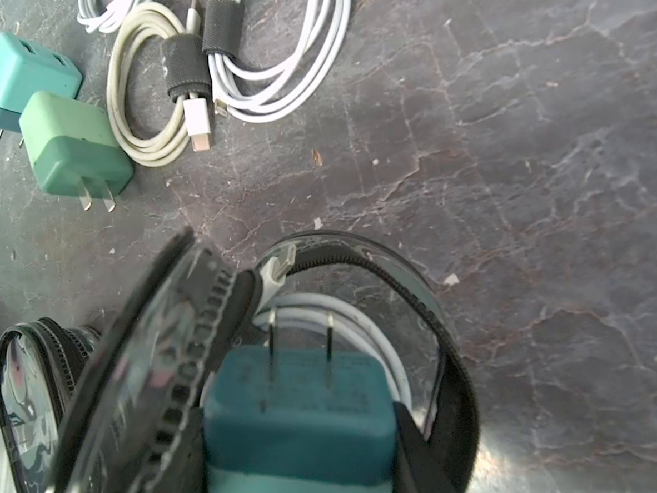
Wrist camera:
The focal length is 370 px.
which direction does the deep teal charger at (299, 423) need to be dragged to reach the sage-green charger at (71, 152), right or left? left
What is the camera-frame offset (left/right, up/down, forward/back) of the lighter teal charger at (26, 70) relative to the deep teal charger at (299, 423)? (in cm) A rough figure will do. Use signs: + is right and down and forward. [-15, -12, +13]
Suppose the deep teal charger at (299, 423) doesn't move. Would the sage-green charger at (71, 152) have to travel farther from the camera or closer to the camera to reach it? closer
